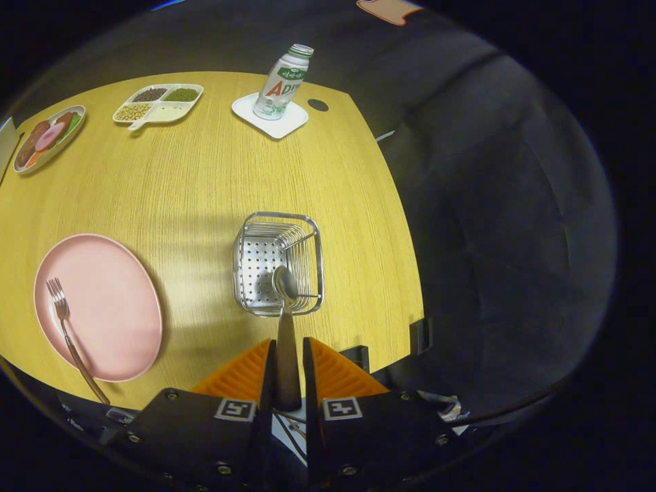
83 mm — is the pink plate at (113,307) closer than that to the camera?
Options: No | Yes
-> No
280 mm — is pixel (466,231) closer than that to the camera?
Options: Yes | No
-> No
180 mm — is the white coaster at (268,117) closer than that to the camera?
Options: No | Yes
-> No
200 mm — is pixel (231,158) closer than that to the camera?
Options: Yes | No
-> No
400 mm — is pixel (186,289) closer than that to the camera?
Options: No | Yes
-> Yes
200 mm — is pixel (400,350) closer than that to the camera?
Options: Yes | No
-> No
